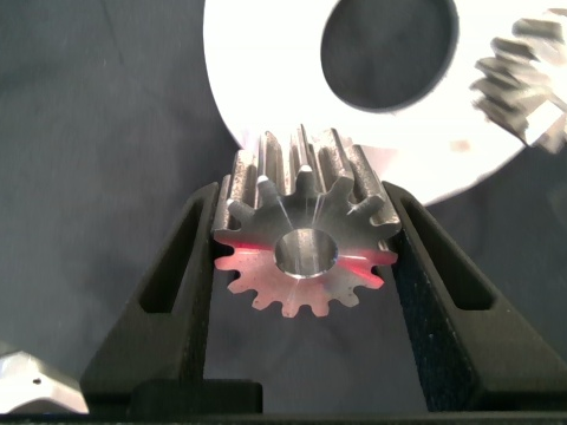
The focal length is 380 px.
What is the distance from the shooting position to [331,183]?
9.3 cm

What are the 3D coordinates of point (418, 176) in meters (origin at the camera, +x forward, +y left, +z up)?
(0.165, -0.057, 0.015)

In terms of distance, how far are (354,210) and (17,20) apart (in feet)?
0.501

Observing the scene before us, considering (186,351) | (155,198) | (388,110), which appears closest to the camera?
(186,351)

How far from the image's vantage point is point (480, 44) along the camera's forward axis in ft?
0.454

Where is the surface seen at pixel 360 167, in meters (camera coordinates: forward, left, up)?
(0.104, -0.021, 0.012)

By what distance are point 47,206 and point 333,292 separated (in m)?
0.156

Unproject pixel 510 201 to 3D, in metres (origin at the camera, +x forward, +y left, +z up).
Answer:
(0.179, -0.103, 0.005)

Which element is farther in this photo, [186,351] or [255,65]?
[255,65]

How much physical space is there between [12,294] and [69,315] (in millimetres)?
35

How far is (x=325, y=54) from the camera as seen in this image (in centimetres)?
14.8

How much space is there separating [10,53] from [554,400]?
204 millimetres

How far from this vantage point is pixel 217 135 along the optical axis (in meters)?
0.167

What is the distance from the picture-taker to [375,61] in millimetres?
149

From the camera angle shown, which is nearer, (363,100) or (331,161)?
(331,161)

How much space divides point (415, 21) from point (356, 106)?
3.6 cm

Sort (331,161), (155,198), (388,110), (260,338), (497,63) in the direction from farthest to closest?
(260,338) > (155,198) > (388,110) > (497,63) > (331,161)

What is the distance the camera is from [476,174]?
164 millimetres

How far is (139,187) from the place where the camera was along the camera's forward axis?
0.594ft

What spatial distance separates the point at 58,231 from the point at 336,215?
165mm

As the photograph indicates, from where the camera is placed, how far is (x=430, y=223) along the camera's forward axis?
100 millimetres

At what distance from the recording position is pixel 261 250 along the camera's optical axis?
101 mm
